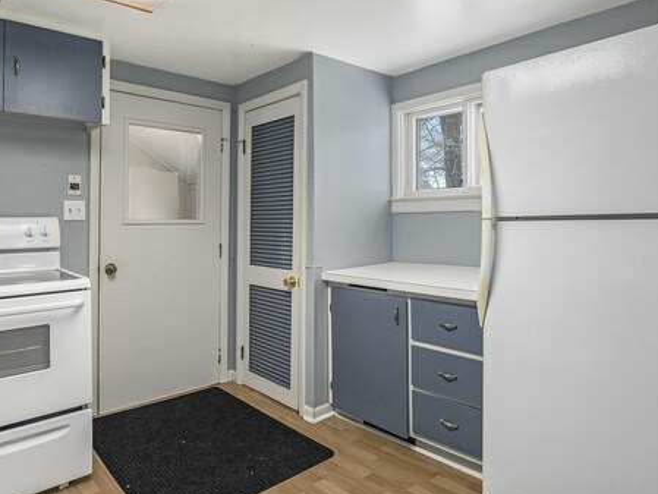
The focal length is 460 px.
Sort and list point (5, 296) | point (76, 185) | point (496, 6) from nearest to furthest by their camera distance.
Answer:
1. point (5, 296)
2. point (496, 6)
3. point (76, 185)

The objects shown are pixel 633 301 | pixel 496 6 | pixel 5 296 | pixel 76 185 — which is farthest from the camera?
pixel 76 185

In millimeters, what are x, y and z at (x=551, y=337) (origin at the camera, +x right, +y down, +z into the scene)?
(797, 323, 1682)

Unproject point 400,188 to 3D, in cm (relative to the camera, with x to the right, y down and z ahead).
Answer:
(50, -42, 324)

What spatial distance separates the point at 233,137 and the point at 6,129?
4.76 feet

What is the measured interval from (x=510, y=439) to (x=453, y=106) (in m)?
2.06

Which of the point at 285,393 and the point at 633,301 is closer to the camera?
the point at 633,301

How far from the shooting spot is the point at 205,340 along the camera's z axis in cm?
337

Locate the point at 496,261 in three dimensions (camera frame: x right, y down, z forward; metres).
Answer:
(0.66, 0.06, 1.83)

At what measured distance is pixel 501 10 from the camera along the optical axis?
226 centimetres

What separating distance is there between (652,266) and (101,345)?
2.88m

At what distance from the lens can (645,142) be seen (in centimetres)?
145

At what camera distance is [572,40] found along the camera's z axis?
2395 mm

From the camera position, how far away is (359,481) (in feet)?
7.18

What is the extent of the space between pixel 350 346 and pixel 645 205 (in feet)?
5.62

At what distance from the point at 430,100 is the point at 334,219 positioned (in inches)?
40.7

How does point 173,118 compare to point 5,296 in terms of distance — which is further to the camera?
point 173,118

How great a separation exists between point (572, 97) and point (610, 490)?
132cm

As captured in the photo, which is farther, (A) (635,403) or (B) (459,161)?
(B) (459,161)

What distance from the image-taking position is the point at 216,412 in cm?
293

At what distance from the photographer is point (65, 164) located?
8.74 ft

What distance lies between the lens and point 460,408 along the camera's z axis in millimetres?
2247

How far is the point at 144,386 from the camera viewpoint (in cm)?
308
